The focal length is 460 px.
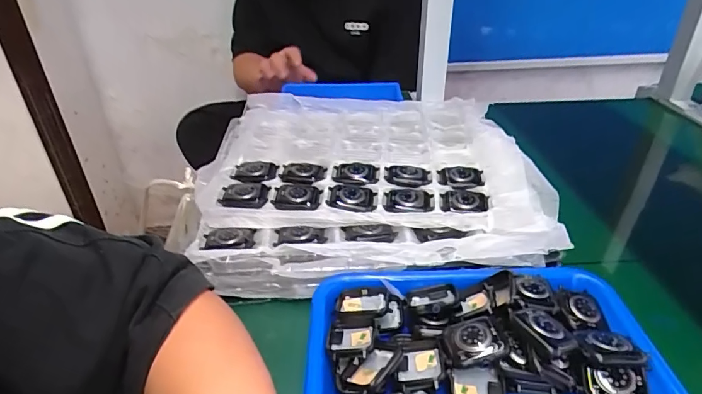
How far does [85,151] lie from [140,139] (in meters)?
0.161

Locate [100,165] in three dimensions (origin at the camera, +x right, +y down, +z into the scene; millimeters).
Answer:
(-720, -90, 1312)

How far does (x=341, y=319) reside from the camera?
0.366 m

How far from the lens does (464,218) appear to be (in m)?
0.423

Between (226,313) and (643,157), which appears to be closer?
(226,313)

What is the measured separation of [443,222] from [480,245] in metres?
0.039

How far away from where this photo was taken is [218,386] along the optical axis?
0.253m

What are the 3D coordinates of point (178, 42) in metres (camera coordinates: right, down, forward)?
(-0.491, -0.441, 1.300)

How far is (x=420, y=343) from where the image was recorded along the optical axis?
34.7cm

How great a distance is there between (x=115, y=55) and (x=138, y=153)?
29.7cm

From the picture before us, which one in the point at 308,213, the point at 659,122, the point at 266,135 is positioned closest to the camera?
the point at 308,213

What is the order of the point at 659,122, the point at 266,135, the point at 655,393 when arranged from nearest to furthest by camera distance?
the point at 655,393
the point at 266,135
the point at 659,122

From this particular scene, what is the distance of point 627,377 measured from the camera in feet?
1.006

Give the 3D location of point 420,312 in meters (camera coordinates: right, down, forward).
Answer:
(0.055, 0.092, 0.363)

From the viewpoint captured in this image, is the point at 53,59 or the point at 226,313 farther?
the point at 53,59

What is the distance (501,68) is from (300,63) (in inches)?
28.04

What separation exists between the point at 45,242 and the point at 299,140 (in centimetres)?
34.5

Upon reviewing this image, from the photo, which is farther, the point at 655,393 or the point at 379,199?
the point at 379,199

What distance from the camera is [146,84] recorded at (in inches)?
52.90

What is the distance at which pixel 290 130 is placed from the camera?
2.021 feet

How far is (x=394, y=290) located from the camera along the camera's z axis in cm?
39.2

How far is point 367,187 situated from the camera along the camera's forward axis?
1.561 feet

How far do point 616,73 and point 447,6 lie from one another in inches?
41.70
